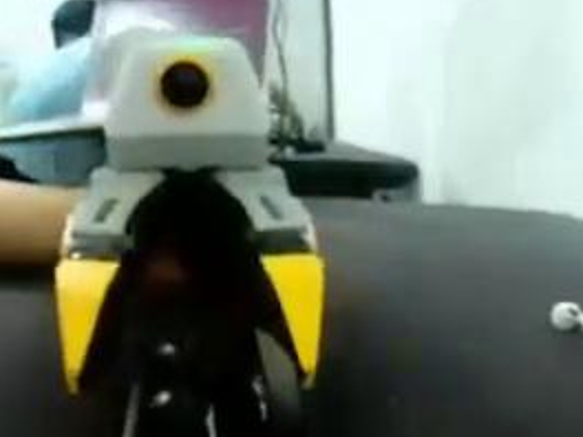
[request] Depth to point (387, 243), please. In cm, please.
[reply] 40.6 centimeters
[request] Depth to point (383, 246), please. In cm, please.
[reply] 40.0 centimeters
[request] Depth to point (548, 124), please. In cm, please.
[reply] 69.4 centimeters
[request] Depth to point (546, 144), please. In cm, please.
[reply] 70.6 centimeters
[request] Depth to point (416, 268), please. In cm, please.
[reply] 34.0 centimeters
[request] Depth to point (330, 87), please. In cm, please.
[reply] 233.2 centimeters
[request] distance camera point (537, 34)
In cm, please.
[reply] 68.3 centimeters
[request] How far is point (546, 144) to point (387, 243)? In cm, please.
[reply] 49.0 centimeters
